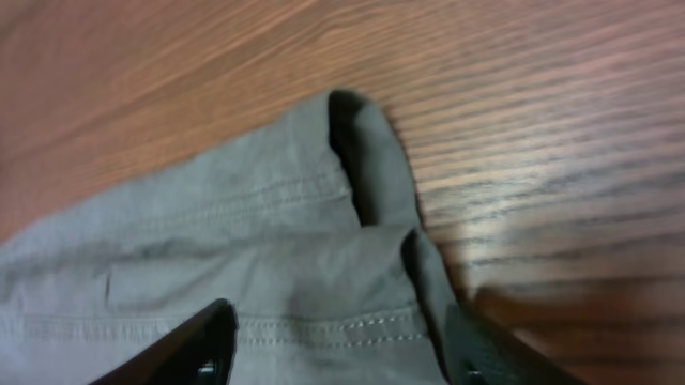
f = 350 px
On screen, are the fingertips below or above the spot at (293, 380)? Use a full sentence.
The fingertips appear above the spot at (293, 380) in the image.
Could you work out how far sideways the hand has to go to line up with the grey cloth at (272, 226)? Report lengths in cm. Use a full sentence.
For the fingers to line up with the grey cloth at (272, 226), the hand should shift 3.1 cm left.
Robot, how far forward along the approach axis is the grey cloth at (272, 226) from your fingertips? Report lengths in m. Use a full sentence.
Depth-wise, along the approach, the grey cloth at (272, 226) lies in front of the fingers by 0.065 m.
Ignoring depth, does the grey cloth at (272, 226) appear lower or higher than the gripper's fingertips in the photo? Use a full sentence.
In the photo, the grey cloth at (272, 226) appears higher than the gripper's fingertips.
